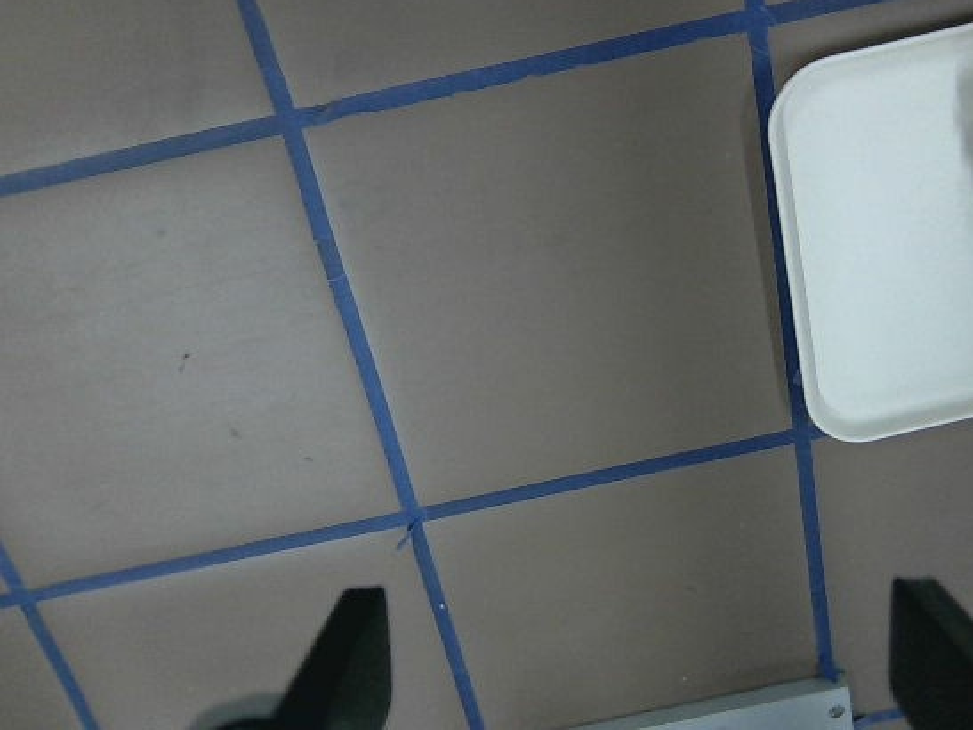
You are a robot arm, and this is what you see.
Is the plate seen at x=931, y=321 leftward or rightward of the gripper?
right
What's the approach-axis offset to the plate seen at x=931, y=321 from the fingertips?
roughly 31.5 cm
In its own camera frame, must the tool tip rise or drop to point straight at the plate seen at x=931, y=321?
up
